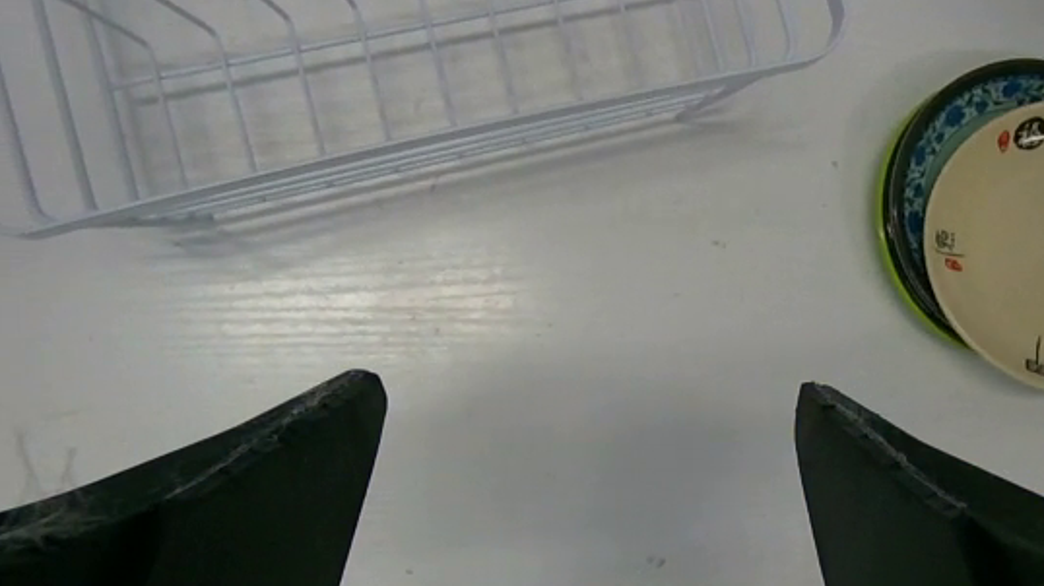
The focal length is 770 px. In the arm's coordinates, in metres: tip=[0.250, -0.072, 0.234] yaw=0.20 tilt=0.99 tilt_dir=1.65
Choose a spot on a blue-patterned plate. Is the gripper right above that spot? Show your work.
Blue-patterned plate: pixel (1000, 88)
Spot straight below the gripper: (520, 388)
Gap right in the picture ≈ 0.241 m
Gap up in the picture ≈ 0.156 m
Picture right, in the arm's axes = (cos(yaw), sin(yaw)) = (cos(0.20), sin(0.20)) = (0.980, 0.199)
Picture up, in the arm's axes = (-sin(yaw), cos(yaw)) = (-0.199, 0.980)
Move = gap right × picture right + gap up × picture up = 0.241 × (0.980, 0.199) + 0.156 × (-0.199, 0.980) = (0.205, 0.201) m
New position = tip + move = (0.250, -0.072) + (0.205, 0.201) = (0.455, 0.129) m
Length of the move = √(0.205² + 0.201²) = 0.287 m
Lined up (within 0.02 m)? 0.287 ≥ 0.02, so no
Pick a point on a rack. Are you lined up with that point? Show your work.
Rack: pixel (241, 20)
Spot straight below the gripper: (520, 388)
Gap right in the picture ≈ -0.136 m
Gap up in the picture ≈ 0.171 m
Picture right, in the arm's axes = (cos(yaw), sin(yaw)) = (cos(0.20), sin(0.20)) = (0.980, 0.199)
Picture up, in the arm's axes = (-sin(yaw), cos(yaw)) = (-0.199, 0.980)
Move = gap right × picture right + gap up × picture up = -0.136 × (0.980, 0.199) + 0.171 × (-0.199, 0.980) = (-0.167, 0.141) m
New position = tip + move = (0.250, -0.072) + (-0.167, 0.141) = (0.083, 0.069) m
Length of the move = √((-0.167)² + 0.141²) = 0.219 m
Lined up (within 0.02 m)? 0.219 ≥ 0.02, so no
